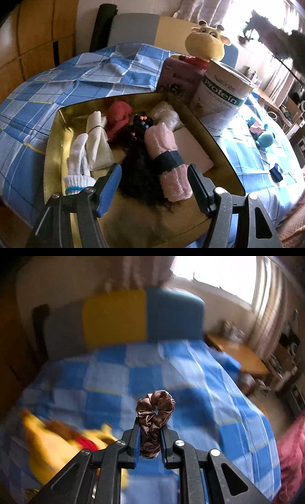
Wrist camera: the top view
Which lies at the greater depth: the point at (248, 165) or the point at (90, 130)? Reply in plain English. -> Farther: the point at (248, 165)
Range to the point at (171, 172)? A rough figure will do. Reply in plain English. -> Depth: 16 cm.
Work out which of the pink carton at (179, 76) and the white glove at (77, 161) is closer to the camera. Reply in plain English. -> The white glove.
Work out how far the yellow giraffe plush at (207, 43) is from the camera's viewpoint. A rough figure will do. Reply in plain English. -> It's 23 cm away.
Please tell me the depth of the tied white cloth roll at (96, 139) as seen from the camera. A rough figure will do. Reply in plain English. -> Somewhere near 18 cm.
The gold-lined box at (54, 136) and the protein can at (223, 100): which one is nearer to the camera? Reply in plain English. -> the gold-lined box
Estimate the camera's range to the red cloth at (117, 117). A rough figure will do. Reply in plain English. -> 22 cm from the camera.
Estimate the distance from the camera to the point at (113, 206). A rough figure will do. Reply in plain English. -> It's about 15 cm away.
